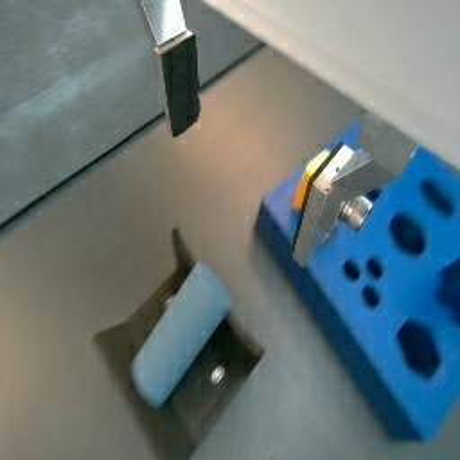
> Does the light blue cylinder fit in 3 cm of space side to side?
No
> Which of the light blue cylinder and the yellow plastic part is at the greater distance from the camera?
Out of the light blue cylinder and the yellow plastic part, the one further from the camera is the yellow plastic part.
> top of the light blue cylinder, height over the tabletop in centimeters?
Measured up from the tabletop, the highest point of the light blue cylinder is at 8.6 cm.
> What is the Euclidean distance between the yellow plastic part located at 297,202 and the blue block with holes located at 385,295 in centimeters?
Measured point to point, the yellow plastic part located at 297,202 and the blue block with holes located at 385,295 are 11.6 cm apart.
